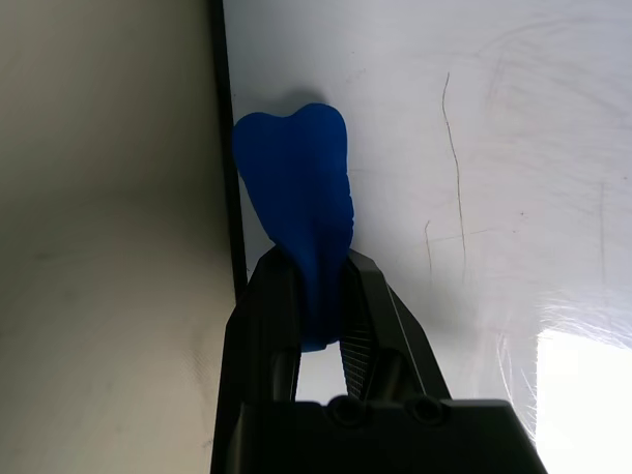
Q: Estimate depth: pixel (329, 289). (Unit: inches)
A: 4.6 inches
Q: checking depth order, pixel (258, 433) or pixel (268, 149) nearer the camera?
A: Pixel (258, 433)
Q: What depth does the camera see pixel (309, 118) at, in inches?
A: 4.5 inches
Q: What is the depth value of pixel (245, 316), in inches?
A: 3.5 inches
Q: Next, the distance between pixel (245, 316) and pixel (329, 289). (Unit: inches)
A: 1.3 inches
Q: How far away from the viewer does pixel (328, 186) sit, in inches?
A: 4.6 inches
